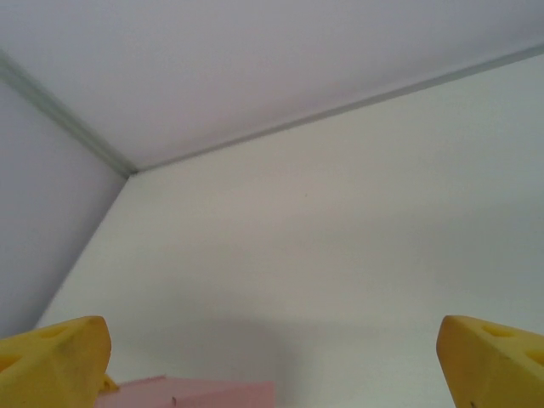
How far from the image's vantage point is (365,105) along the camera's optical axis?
53.7 cm

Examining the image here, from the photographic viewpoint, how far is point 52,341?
0.244 feet

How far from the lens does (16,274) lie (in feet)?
2.314

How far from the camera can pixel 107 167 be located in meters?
0.900

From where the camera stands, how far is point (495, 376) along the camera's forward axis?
0.072m

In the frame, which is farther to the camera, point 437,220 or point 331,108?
point 331,108

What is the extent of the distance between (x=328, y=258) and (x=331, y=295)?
48 millimetres

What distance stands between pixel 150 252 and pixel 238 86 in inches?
14.05

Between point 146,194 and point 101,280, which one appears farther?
point 146,194

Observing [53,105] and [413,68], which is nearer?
[413,68]

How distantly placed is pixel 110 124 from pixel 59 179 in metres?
0.180

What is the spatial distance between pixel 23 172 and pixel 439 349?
0.895 meters

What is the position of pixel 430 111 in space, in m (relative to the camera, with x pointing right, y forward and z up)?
(0.215, 0.451, 0.125)

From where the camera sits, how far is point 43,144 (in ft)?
2.556

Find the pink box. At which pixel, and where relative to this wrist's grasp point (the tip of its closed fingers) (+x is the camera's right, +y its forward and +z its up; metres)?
[191,395], offset (-0.058, 0.134, -0.097)

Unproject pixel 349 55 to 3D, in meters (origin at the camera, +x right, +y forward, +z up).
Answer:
(0.124, 0.535, 0.240)

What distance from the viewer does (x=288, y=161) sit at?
559 millimetres

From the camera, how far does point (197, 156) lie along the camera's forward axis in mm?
759
